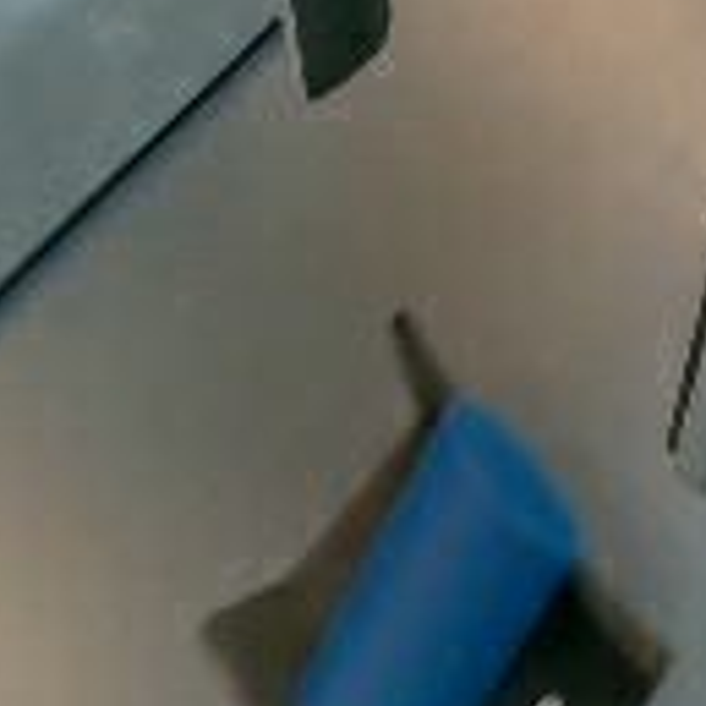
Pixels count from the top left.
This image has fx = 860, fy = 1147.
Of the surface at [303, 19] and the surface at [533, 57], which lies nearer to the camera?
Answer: the surface at [303, 19]
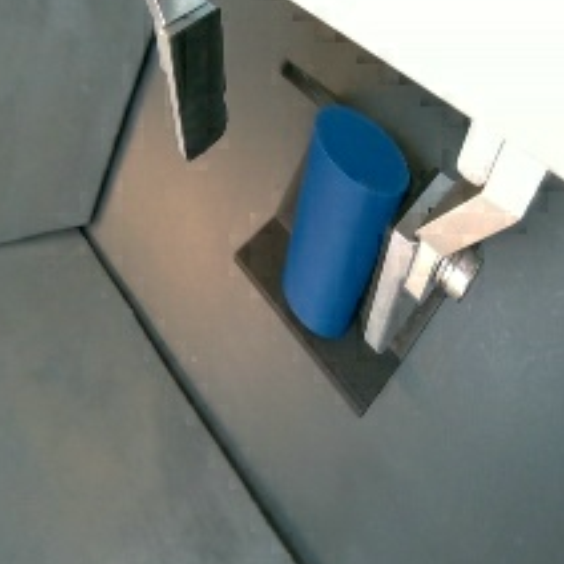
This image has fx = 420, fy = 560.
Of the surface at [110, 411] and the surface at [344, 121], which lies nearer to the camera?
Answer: the surface at [344, 121]
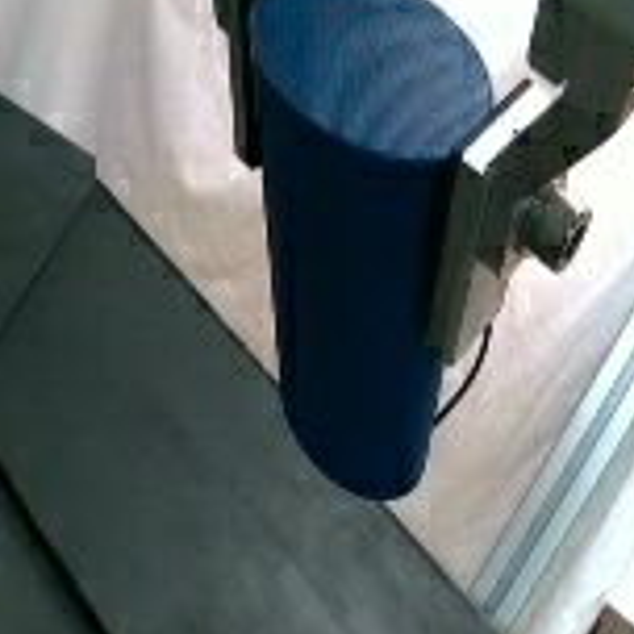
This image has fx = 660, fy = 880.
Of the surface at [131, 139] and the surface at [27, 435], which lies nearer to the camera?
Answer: the surface at [27, 435]
